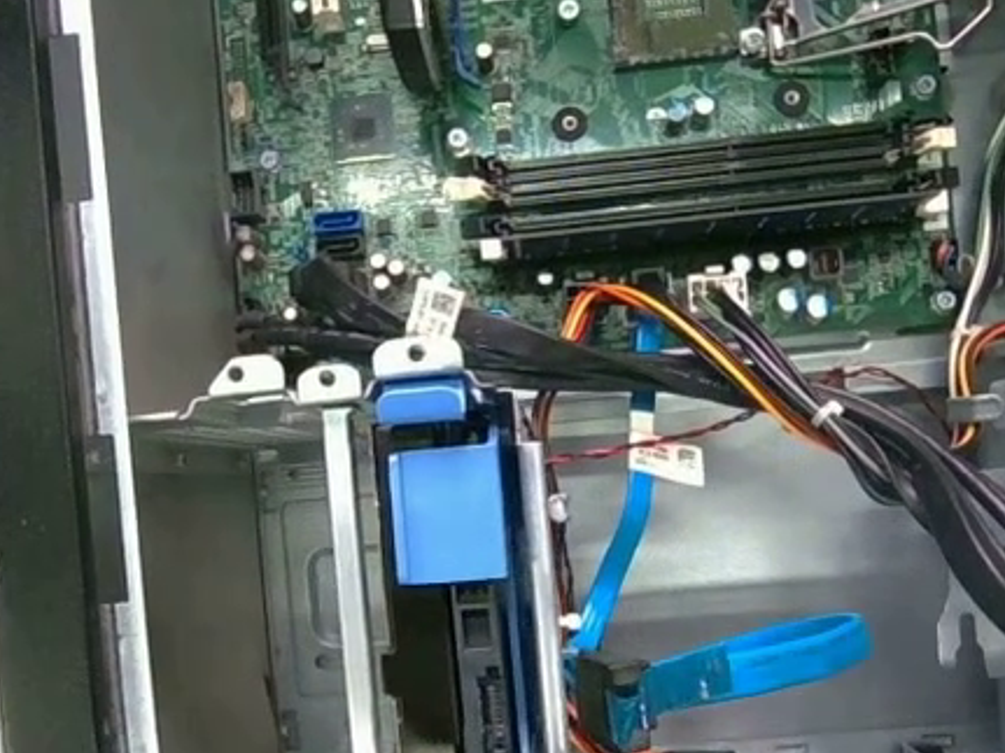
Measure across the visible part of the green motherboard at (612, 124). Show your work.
True span ~ 23.8 cm
Edges: (227, 124), (938, 124)
Apparent span = 938 - 227 = 711 px
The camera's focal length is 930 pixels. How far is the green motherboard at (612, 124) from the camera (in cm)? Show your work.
Distance = focal length * true span / apparent span = 930 * 23.8 / 711 = 31.1 cm
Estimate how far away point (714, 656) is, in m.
0.21
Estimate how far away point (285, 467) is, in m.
0.34
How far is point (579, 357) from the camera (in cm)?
25.5
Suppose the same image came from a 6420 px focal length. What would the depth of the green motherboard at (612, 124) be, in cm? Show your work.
Distance = focal length * true span / apparent span = 6420 * 23.8 / 711 = 214.9 cm
